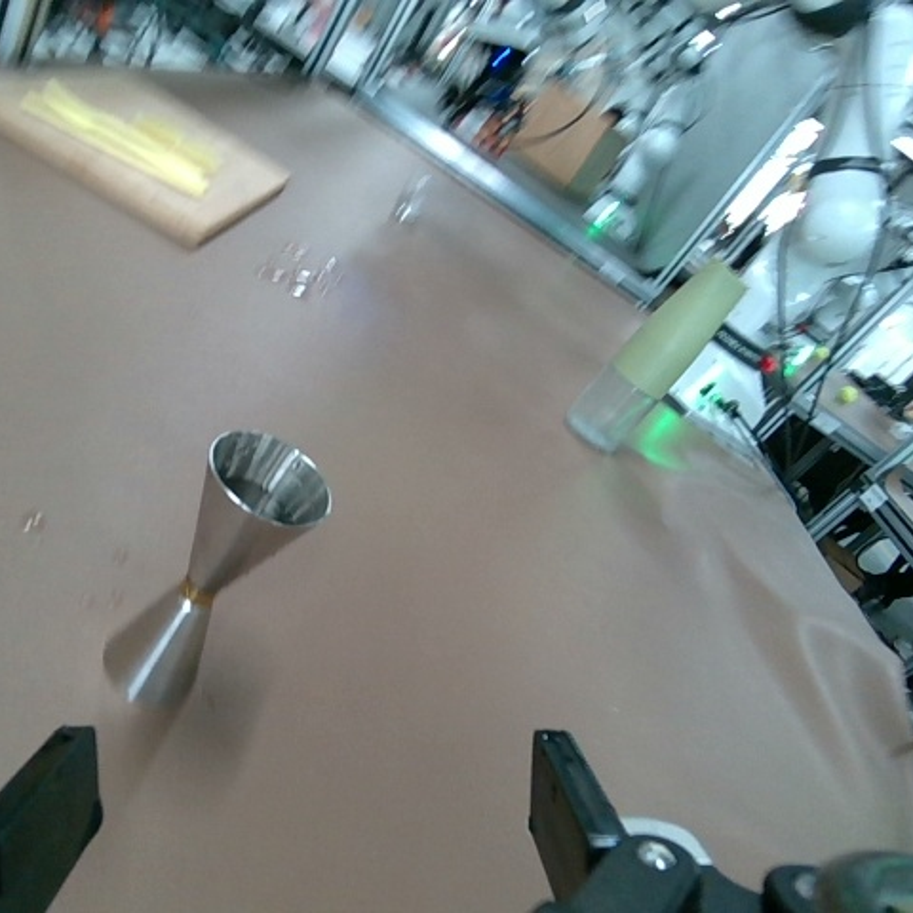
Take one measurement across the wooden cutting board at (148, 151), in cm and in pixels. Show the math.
Actual span ≈ 25.9 cm
Endpoints: (18, 72), (249, 212)
Apparent span = √((249 - 18)² + (212 - 72)²) = 270 px
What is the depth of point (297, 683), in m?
0.351
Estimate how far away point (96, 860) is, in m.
0.245
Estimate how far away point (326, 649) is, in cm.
37.9
